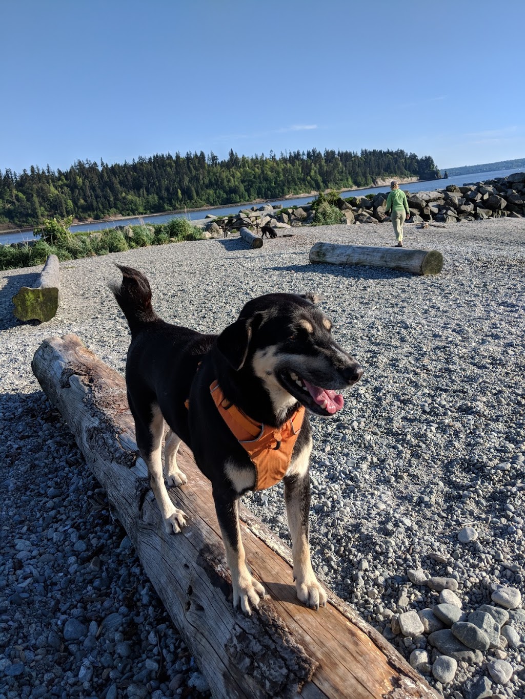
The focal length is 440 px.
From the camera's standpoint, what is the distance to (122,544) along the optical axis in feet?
11.7

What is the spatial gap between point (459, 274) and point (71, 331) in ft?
32.2

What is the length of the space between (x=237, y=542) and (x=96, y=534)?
1901 mm

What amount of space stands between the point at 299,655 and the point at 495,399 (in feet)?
13.7

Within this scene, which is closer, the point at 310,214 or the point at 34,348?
the point at 34,348

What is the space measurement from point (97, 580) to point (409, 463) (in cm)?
292

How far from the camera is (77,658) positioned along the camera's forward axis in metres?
2.67

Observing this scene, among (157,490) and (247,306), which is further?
(157,490)

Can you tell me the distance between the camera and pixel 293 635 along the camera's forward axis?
2148mm

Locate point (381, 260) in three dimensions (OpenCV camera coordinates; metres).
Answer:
(3.45, -2.57, 12.65)

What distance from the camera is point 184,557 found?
2.78m

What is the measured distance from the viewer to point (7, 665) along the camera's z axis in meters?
2.61

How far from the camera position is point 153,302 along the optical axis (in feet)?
38.1

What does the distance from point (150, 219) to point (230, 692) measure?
78.3m

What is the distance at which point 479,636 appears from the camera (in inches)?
97.7

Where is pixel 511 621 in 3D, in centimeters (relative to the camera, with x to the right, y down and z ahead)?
(149, 163, 261)

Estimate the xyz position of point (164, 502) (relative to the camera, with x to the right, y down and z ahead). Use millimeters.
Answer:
(-695, 1088, 3102)

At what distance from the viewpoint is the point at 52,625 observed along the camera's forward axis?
2.88 metres

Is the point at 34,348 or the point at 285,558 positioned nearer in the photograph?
the point at 285,558

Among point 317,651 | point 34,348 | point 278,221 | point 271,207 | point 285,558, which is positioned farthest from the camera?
point 271,207

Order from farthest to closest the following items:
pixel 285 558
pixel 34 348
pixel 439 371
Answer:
pixel 34 348, pixel 439 371, pixel 285 558

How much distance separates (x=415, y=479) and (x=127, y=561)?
102 inches

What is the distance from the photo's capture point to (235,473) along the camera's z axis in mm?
2361
